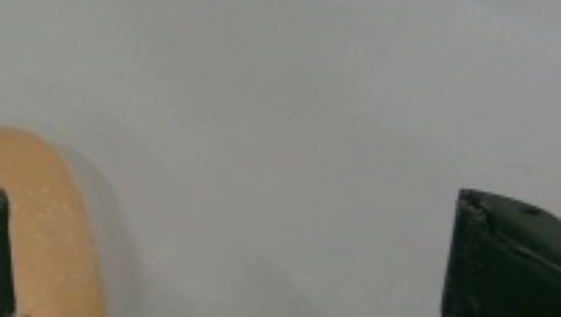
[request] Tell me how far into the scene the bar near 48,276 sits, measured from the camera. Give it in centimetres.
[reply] 14.7
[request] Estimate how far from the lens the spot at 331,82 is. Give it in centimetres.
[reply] 22.2
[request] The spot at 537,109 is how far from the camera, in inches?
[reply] 9.2
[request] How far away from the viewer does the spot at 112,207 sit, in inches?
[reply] 7.3
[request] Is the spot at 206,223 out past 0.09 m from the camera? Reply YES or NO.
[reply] YES
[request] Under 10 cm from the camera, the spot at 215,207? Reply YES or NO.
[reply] NO
